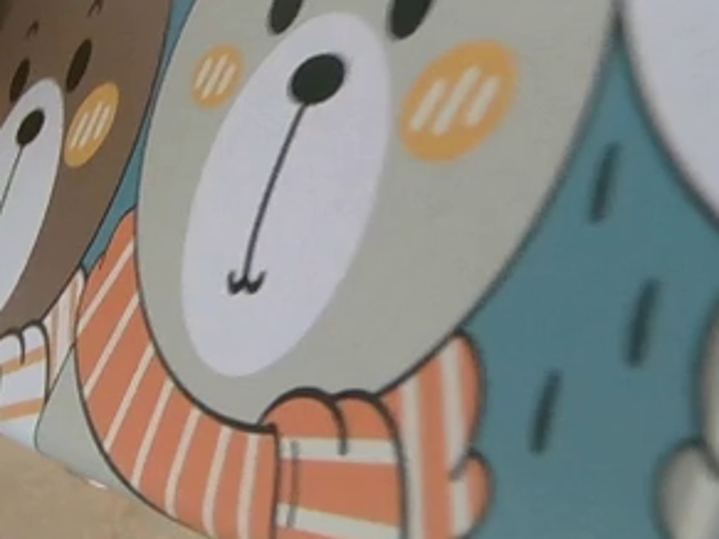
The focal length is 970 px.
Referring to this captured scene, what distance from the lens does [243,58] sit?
6.9 centimetres

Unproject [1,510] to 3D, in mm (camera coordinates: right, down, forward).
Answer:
(-94, 64, 259)

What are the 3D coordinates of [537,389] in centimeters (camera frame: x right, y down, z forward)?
(0.8, 0.5, 4.2)

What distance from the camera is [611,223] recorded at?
42 mm

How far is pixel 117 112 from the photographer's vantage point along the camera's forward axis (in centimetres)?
8.2

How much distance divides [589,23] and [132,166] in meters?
0.04

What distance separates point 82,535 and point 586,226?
201 millimetres

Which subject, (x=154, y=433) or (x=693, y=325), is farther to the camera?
(x=154, y=433)

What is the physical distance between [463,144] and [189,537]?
0.506 ft

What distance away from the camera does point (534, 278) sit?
0.145ft

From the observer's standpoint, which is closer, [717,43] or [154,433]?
[717,43]

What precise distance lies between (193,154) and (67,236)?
0.72 inches

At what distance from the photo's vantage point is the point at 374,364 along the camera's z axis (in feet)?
0.16

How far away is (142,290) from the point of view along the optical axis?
0.07 metres

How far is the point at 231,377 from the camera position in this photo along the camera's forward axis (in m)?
0.06

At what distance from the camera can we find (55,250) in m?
0.08

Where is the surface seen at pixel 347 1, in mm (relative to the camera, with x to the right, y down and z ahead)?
(-1, -17, 61)

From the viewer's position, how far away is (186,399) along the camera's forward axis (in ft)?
0.20

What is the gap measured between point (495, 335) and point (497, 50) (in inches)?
0.60
